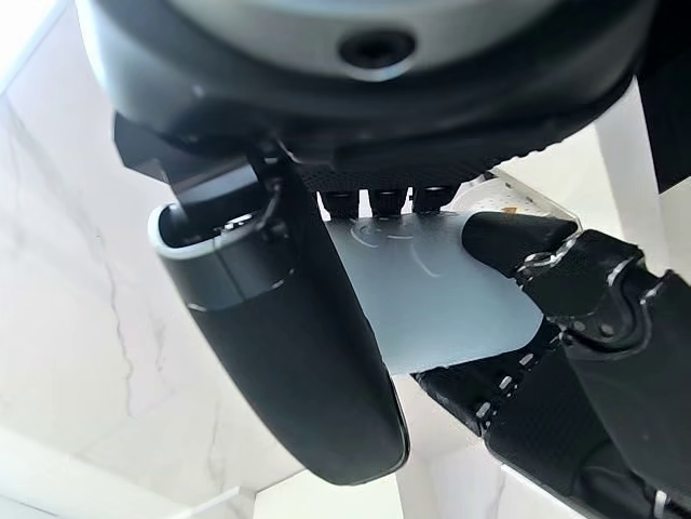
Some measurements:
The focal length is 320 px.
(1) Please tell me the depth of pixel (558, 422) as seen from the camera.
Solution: 5.6in
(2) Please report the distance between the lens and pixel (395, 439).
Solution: 3.6in
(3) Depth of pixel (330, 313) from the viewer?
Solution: 2.8in
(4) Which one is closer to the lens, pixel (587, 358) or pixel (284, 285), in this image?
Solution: pixel (284, 285)
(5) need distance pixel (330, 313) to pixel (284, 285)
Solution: 0.5in
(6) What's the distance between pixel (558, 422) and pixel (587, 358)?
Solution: 2.2in
